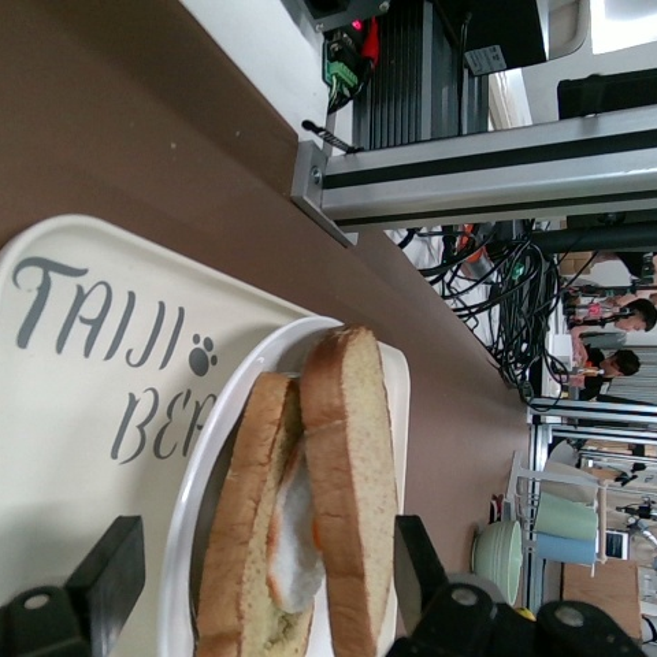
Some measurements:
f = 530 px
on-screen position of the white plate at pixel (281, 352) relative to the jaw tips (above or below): Above.
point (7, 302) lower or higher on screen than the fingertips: Higher.
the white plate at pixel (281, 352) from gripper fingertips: 10.4 centimetres.
